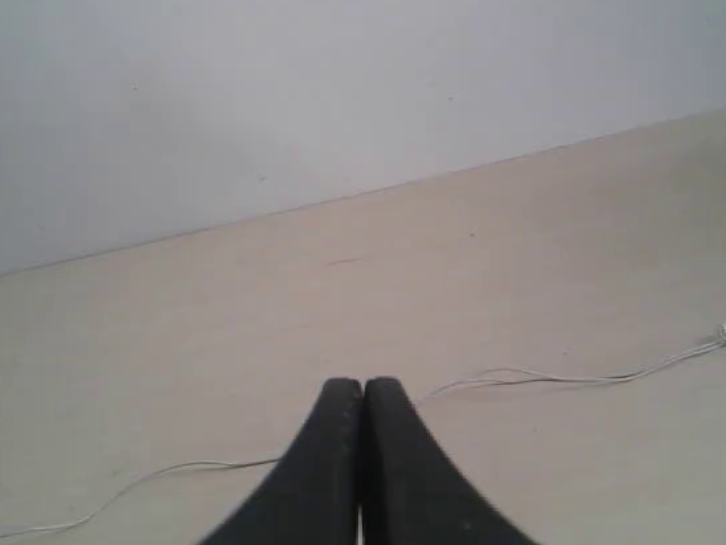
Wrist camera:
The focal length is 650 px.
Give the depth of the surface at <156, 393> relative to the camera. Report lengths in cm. 47.5 centimetres
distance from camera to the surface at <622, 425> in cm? 35.8 centimetres
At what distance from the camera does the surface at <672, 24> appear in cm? 61.4 centimetres
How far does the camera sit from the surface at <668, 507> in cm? 31.3 centimetres
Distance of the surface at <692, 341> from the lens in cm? 39.9 centimetres
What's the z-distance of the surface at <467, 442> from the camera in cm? 37.3 centimetres
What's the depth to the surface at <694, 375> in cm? 37.6 centimetres
